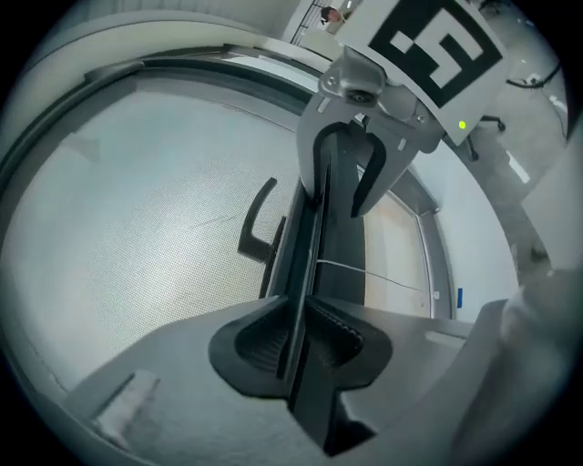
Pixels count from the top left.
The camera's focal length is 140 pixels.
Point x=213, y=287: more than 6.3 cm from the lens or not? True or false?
true
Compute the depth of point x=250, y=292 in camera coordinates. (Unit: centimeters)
16.1 cm
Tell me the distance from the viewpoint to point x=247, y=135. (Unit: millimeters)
278 mm
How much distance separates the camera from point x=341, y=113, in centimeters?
9.1 cm
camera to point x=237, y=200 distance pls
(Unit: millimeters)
205 mm
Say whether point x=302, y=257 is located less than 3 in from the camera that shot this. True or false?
false
